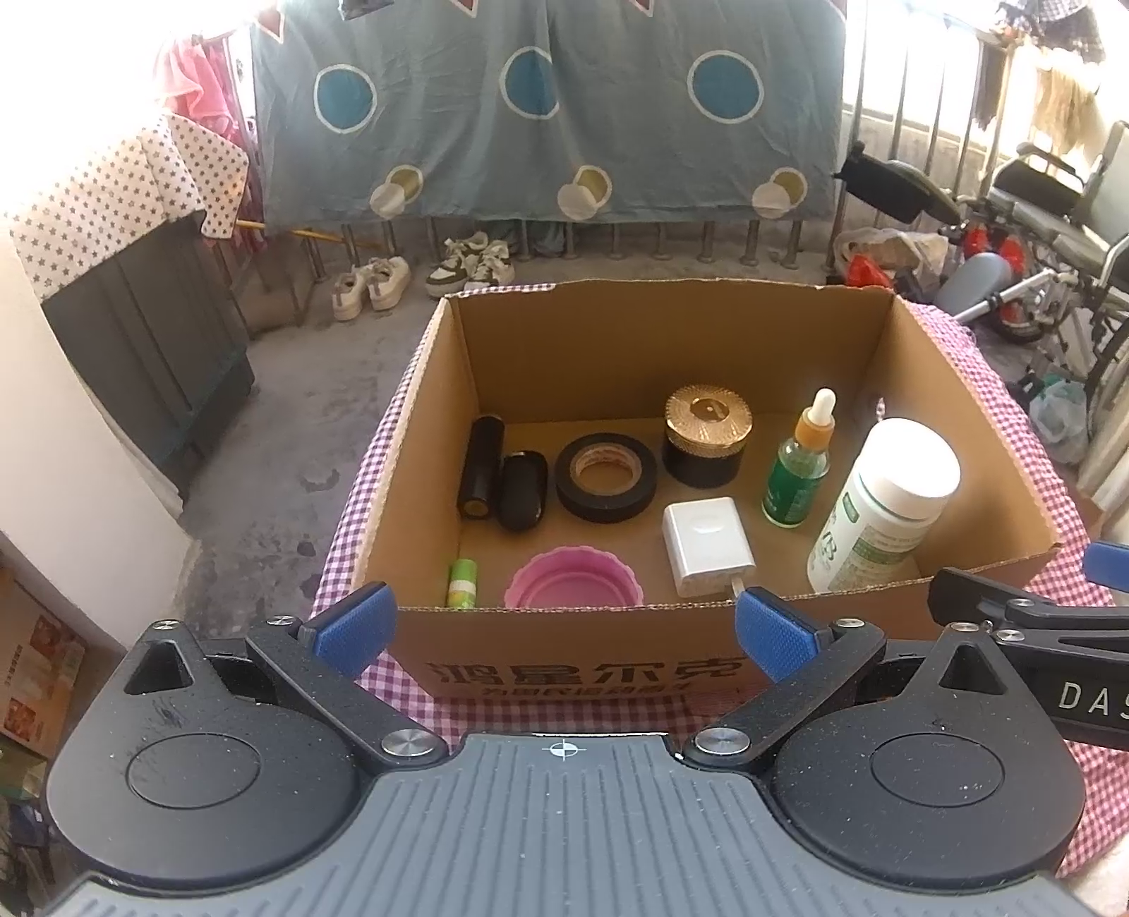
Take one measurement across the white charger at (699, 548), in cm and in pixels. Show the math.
Physical size ≈ 4.3 cm
Edge pixels: (667, 556), (745, 537)
Size in the image = √((745 − 667)² + (556 − 537)²) = 80 px
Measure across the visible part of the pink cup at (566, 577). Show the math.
Physical size ≈ 6.2 cm
Edge pixels: (512, 579), (635, 576)
Size in the image = √((635 − 512)² + (579 − 576)²) = 123 px
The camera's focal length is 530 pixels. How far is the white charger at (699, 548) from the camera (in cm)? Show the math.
Depth = focal length × physical size ÷ size in the image = 530 × 4.3 ÷ 80 = 28.5 cm
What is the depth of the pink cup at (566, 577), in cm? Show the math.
Depth = focal length × physical size ÷ size in the image = 530 × 6.2 ÷ 123 = 26.7 cm
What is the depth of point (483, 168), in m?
1.283
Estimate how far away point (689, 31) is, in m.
0.973
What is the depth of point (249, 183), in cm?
124.7
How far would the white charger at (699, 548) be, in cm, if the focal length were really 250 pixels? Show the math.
Depth = focal length × physical size ÷ size in the image = 250 × 4.3 ÷ 80 = 13.4 cm
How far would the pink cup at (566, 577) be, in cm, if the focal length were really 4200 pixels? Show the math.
Depth = focal length × physical size ÷ size in the image = 4200 × 6.2 ÷ 123 = 211.7 cm
